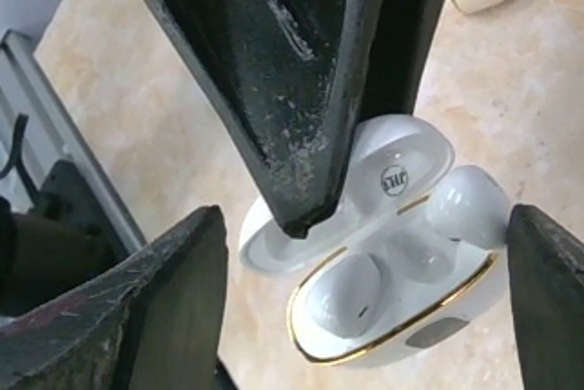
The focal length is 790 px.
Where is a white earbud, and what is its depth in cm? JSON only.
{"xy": [470, 204], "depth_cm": 15.7}
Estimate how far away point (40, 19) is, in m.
0.731
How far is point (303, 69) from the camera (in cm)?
16.2
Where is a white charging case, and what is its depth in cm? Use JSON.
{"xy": [443, 276], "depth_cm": 16.4}
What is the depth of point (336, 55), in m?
0.161
